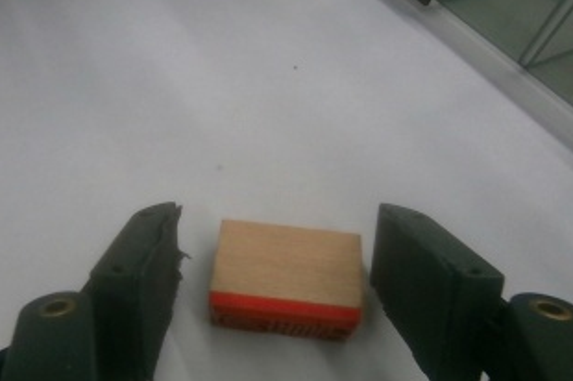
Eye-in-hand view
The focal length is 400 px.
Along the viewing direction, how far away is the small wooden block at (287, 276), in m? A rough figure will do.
Maybe 0.08 metres.
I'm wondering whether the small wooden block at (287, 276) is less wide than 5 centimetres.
yes
